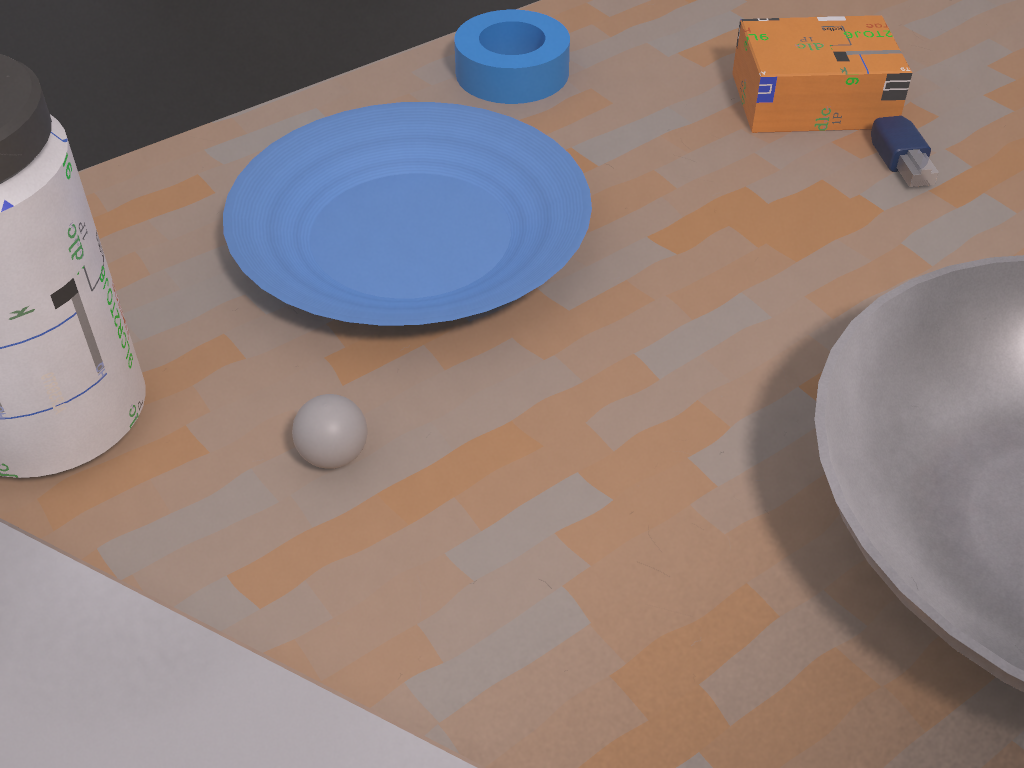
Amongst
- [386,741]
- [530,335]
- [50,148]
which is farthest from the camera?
[530,335]

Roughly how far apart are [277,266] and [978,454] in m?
0.265

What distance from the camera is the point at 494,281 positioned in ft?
1.512

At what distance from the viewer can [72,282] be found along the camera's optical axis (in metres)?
0.362

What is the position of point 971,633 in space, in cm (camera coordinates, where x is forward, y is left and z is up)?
(34.4, -13.2, -7.2)

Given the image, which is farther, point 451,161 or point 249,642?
point 451,161

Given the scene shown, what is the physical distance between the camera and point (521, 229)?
0.489 meters

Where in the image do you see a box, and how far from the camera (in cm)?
(819,73), 52.8 cm

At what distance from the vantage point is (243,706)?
331 mm

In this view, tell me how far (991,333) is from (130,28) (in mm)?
1954

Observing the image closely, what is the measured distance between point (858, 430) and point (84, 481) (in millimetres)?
259

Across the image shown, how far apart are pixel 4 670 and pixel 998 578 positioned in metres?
0.297

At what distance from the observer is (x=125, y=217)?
0.506m

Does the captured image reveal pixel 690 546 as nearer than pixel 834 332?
Yes

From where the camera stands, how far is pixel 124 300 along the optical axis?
46.9 cm

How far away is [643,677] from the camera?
0.350 meters

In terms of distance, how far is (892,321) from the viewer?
1.335 ft

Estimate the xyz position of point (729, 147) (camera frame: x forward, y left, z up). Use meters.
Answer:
(0.540, -0.098, 0.107)
